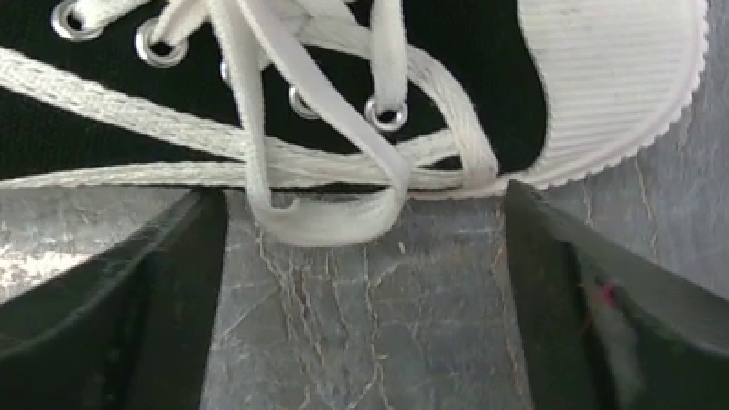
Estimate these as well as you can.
Measured along the approach axis, the fingertips are short of the shoe at pixel (453, 6) by 3.3 centimetres.
The side-to-side move that centers the gripper on the shoe at pixel (453, 6) is 1.9 centimetres right.
